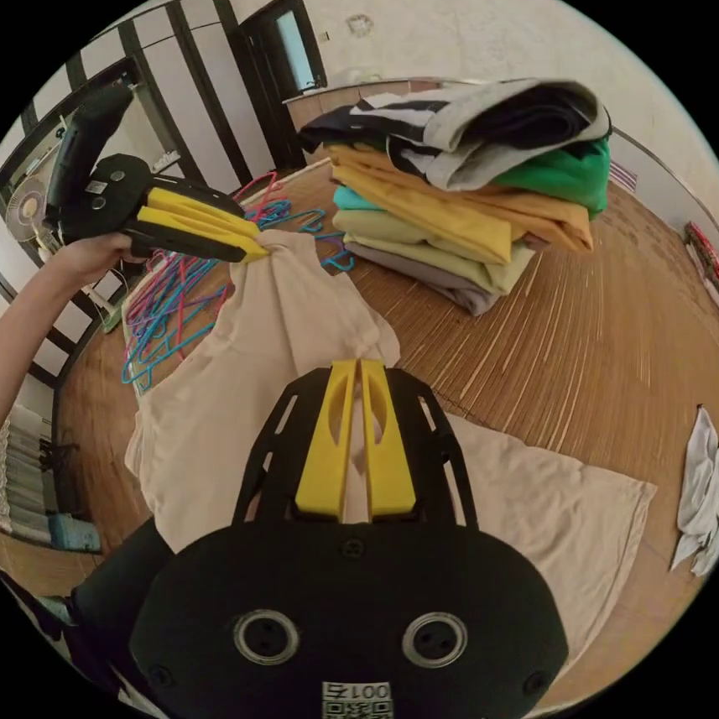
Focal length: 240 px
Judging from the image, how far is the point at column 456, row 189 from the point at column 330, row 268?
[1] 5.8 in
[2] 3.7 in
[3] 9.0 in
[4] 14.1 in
3

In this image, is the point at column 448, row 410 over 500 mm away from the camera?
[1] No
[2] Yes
1

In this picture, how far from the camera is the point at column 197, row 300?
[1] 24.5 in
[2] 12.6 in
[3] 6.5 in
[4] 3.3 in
2

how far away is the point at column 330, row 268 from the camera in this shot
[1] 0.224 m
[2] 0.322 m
2

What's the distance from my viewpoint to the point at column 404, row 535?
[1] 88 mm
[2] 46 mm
2

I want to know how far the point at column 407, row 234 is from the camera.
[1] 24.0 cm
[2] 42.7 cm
1

